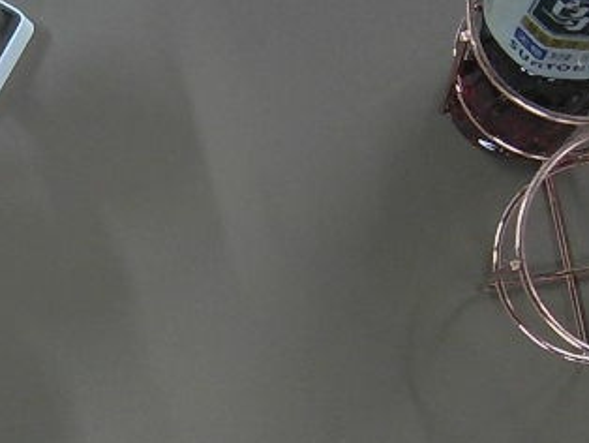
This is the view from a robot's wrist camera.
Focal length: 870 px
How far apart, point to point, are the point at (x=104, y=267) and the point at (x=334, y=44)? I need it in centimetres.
about 16.3 cm
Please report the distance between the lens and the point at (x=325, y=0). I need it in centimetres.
about 45.4 cm
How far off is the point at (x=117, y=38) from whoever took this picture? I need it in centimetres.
about 46.1 cm
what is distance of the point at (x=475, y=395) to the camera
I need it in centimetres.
about 42.1 cm
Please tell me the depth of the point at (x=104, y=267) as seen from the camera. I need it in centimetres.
about 44.5 cm
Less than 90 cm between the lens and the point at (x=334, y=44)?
yes
